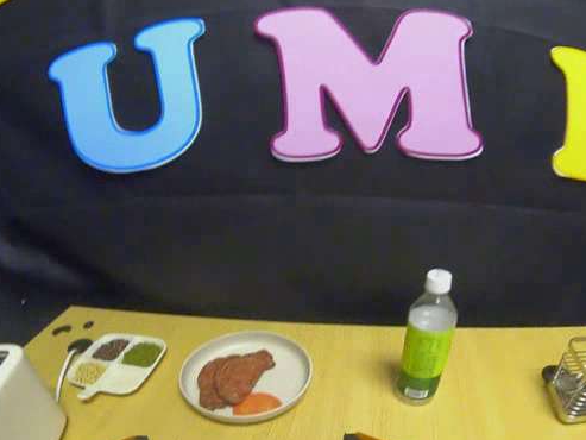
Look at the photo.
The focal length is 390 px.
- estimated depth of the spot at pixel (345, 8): 54.2cm
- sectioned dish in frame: yes
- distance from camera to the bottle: 42.8cm
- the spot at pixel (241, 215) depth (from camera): 69.7cm
